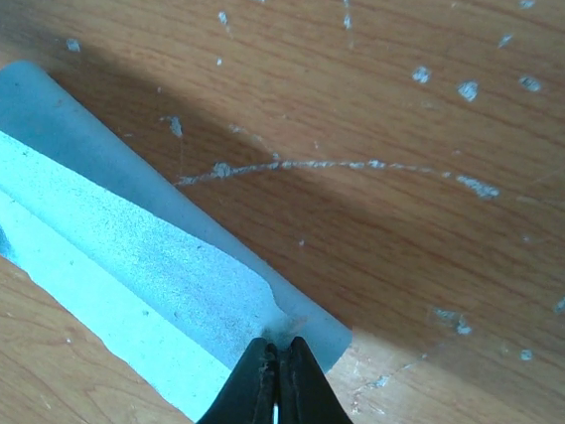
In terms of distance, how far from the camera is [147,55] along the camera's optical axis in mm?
124

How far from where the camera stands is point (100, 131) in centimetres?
12.6

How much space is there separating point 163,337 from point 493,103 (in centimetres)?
12.4

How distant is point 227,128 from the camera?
12.0 centimetres

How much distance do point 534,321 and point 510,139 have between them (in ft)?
0.157

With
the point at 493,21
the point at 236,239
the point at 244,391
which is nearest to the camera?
the point at 244,391

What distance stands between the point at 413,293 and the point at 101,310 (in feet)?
0.362

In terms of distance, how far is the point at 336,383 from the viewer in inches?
4.75

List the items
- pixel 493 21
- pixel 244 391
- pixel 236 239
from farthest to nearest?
pixel 236 239
pixel 493 21
pixel 244 391

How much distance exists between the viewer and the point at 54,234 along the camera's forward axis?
14.2 cm

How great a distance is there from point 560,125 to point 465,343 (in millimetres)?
61

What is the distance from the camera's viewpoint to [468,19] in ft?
0.320

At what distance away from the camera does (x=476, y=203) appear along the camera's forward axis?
103mm

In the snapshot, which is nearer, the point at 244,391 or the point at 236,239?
the point at 244,391

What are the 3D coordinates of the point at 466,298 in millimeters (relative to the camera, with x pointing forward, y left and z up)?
(106, -50, -24)

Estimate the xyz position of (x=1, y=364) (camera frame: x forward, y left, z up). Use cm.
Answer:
(16.4, 12.3, -6.7)

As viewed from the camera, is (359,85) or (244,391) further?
(359,85)

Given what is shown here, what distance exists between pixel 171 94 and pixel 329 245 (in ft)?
0.226

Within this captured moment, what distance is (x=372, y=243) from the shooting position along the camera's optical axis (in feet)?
0.366

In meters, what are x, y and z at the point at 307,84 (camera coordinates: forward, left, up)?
(0.111, -0.007, 0.036)

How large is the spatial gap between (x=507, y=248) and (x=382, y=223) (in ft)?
0.106

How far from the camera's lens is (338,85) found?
109 millimetres

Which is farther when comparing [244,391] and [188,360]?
[188,360]
